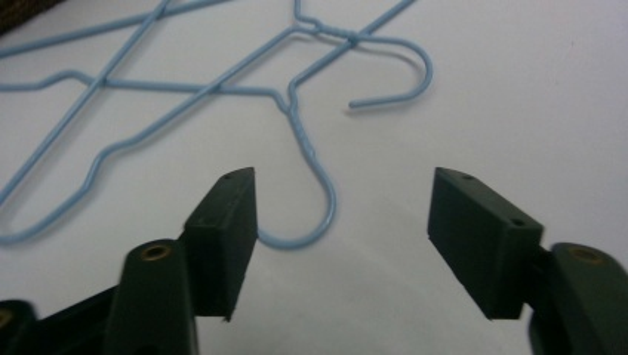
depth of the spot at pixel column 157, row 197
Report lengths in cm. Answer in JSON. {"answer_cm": 18}
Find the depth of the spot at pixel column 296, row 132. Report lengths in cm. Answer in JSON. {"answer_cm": 19}
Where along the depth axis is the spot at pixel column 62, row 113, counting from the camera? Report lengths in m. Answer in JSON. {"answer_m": 0.21}
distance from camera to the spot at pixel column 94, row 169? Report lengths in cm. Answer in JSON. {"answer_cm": 19}
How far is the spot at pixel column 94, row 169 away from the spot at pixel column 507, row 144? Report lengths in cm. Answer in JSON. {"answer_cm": 24}
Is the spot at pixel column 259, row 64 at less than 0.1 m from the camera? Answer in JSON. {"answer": false}
